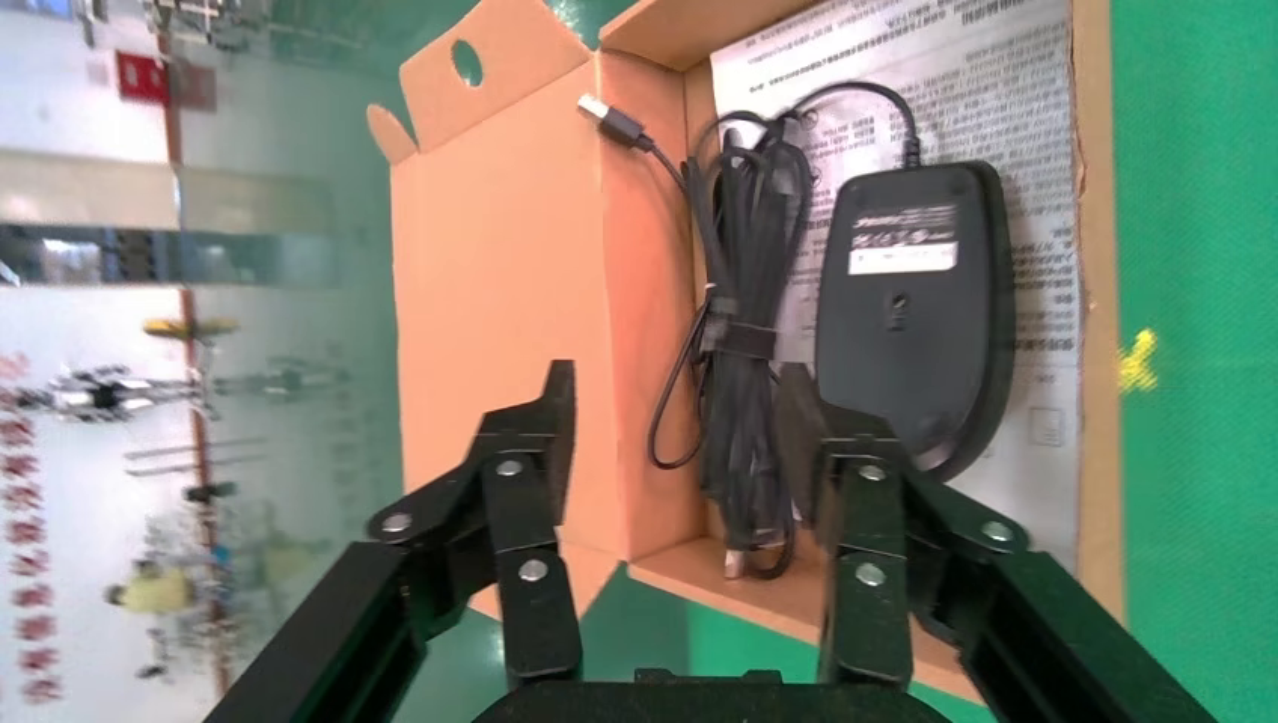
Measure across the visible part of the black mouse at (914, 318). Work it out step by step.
True size ≈ 5.6 cm
Opposite edges: (817, 315), (1013, 322)
Size in the image = √((1013 − 817)² + (322 − 315)²) = 196 px
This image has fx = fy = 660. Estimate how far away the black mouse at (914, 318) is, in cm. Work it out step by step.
Distance = focal length × true size ÷ size in the image = 660 × 5.6 ÷ 196 = 18.9 cm
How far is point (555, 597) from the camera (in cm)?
8.9
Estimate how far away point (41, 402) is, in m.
4.24
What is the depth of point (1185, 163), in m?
0.17
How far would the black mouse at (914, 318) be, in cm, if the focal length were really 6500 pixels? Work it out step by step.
Distance = focal length × true size ÷ size in the image = 6500 × 5.6 ÷ 196 = 185.7 cm
